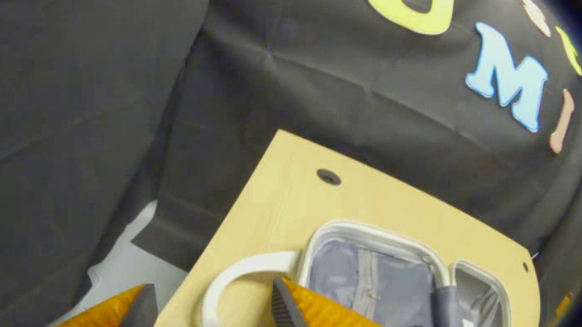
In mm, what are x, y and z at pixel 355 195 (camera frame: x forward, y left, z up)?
(671, -169, -89)

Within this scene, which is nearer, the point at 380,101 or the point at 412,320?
the point at 412,320

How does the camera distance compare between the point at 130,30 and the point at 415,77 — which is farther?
the point at 415,77

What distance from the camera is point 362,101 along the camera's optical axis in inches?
36.92

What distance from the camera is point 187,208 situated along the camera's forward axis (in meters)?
1.302

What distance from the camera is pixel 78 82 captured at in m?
0.449

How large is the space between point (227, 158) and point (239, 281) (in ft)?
2.862

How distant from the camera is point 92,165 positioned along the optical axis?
24.35 inches

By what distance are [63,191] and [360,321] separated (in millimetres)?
784

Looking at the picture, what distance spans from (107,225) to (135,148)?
0.370 meters

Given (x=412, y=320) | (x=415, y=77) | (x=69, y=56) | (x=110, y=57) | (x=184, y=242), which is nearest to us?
(x=412, y=320)

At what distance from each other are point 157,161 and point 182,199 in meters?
0.340

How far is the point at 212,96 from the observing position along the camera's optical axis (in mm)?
1027

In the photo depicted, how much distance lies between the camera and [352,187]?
0.705 metres

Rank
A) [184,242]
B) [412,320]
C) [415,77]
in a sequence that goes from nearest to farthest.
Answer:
[412,320]
[415,77]
[184,242]

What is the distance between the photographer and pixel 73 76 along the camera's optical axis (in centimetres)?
42.4

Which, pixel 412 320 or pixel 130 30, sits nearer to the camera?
pixel 412 320

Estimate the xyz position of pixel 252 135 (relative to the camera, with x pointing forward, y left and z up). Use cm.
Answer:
(107.1, 15.4, 12.9)

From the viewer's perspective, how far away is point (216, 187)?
121.8 centimetres

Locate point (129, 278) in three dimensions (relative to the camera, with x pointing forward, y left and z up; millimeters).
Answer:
(965, 727, -630)

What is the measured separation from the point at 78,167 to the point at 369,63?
102.7 centimetres

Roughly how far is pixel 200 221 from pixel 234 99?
0.767 metres

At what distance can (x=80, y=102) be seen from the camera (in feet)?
1.591
